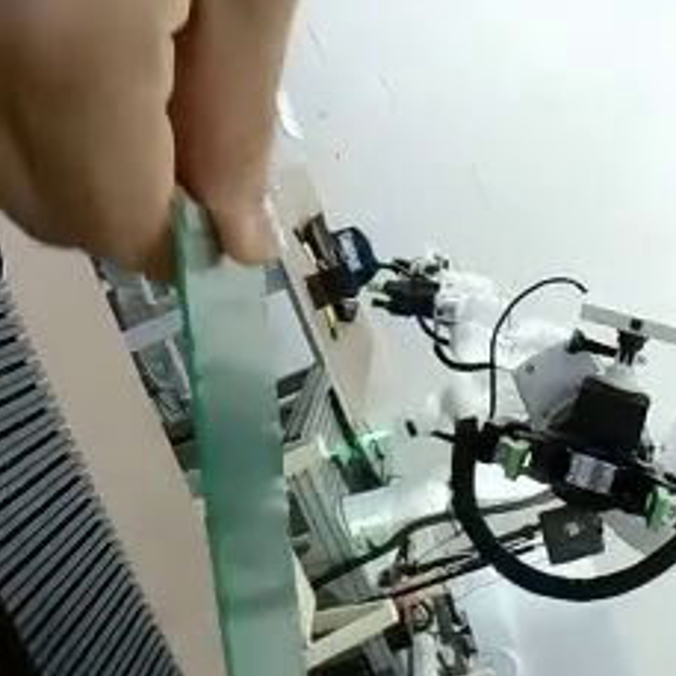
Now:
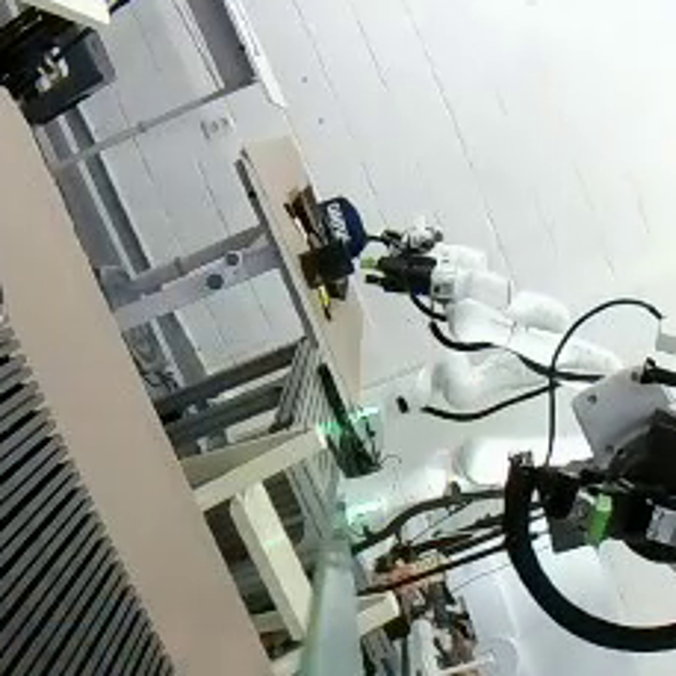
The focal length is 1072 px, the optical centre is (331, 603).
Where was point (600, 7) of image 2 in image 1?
[608, 43]
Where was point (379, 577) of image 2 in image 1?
[382, 588]
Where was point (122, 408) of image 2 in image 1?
[110, 380]
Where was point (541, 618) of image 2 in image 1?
[540, 633]
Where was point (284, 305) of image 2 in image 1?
[298, 333]
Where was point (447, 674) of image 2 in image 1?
out of view
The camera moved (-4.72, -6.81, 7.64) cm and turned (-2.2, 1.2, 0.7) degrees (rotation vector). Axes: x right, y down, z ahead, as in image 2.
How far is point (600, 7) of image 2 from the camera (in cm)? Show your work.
Same point in image 1: (608, 43)
Lens distortion: too large to triangulate
Depth ≈ 354.2 cm
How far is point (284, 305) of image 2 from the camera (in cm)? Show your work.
Same point in image 1: (298, 333)
Lens distortion: too large to triangulate
Depth ≈ 372.3 cm
